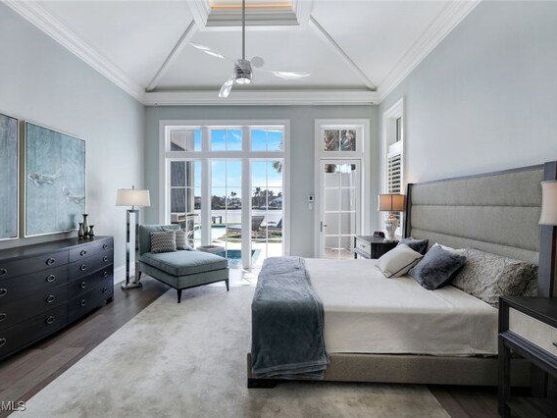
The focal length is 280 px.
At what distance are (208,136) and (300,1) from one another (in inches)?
108

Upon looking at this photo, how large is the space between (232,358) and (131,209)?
3110 mm

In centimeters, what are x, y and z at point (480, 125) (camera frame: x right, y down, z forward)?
(184, -77, 264)

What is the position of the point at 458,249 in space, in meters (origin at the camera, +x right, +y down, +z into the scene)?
(1.66, 0.37, 2.66)

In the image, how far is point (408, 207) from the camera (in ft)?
12.6

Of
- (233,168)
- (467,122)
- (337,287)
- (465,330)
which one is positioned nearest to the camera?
(465,330)

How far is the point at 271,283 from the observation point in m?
2.36

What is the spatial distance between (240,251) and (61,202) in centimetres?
298

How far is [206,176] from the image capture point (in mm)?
5334

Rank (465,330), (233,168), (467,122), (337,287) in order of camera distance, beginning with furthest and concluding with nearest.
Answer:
(233,168)
(467,122)
(337,287)
(465,330)

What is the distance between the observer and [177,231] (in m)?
4.63

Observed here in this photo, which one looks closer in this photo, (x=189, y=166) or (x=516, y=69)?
(x=516, y=69)

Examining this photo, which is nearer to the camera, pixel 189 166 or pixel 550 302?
pixel 550 302

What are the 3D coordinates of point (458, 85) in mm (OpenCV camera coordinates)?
(1830, -1254, 2941)

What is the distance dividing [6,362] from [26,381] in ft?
1.43

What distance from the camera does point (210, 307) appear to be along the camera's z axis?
11.3 feet

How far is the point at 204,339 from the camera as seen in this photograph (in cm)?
267

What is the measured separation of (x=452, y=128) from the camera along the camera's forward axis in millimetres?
3041

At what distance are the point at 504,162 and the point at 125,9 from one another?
426 cm

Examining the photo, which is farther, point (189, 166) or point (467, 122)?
point (189, 166)

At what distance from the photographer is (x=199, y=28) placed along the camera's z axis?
388cm

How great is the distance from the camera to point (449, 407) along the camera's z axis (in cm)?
185

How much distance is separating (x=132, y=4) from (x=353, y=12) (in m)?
2.65
